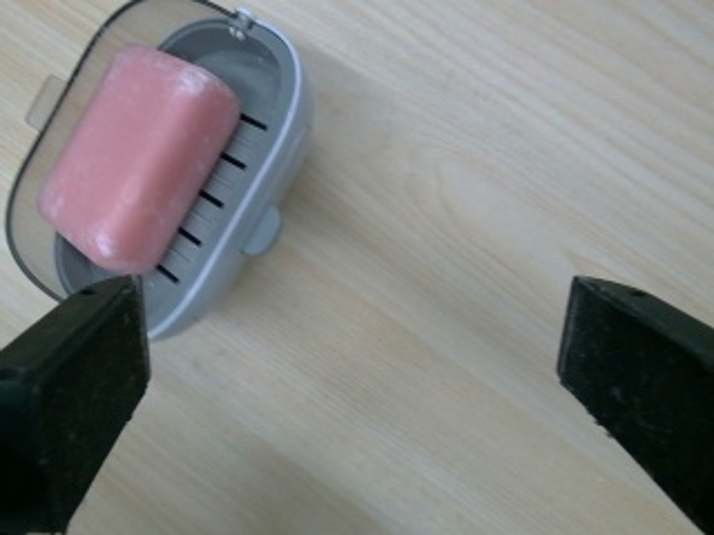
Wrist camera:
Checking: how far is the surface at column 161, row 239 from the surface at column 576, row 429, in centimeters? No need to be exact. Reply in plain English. My estimate is 20 centimeters.
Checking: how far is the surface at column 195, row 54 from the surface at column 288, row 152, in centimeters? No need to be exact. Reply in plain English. My estimate is 6 centimeters.
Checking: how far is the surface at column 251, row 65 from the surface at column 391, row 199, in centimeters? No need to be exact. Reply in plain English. My estimate is 8 centimeters.
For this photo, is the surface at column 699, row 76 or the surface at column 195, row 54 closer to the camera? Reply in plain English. The surface at column 195, row 54 is closer to the camera.
